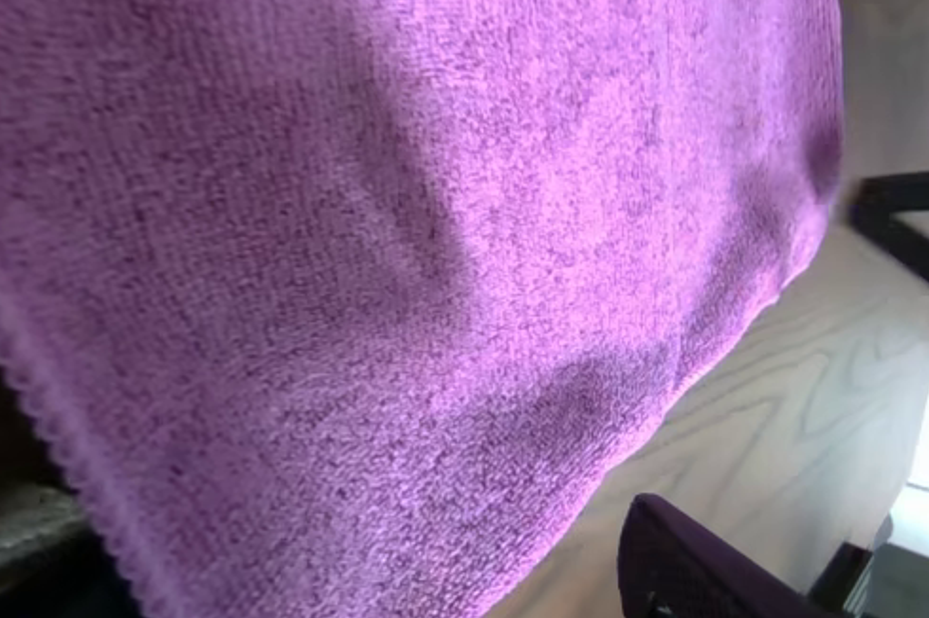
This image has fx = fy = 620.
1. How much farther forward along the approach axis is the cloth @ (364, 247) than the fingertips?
About 0.029 meters
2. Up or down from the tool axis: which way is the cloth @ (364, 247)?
Up
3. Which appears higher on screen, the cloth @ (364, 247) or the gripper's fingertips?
The cloth @ (364, 247)
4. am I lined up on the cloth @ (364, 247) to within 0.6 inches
Nope
